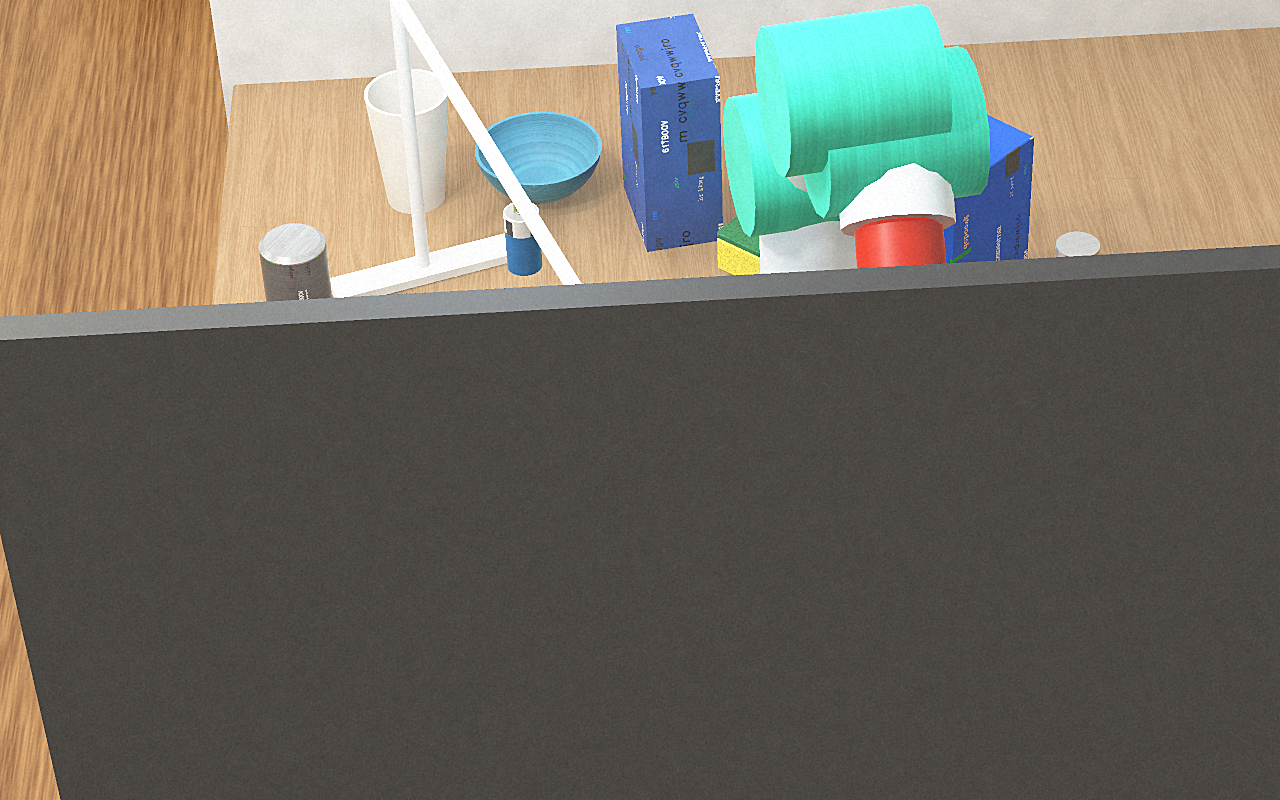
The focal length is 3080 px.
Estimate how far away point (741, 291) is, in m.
1.606
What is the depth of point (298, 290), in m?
2.432
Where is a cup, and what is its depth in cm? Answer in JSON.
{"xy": [393, 136], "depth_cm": 262.0}
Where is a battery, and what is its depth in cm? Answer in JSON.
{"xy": [520, 244], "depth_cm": 225.2}
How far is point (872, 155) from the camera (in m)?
2.185
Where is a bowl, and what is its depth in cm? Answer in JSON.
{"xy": [544, 154], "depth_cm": 272.7}
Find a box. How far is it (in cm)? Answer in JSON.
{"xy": [670, 131], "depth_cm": 255.3}
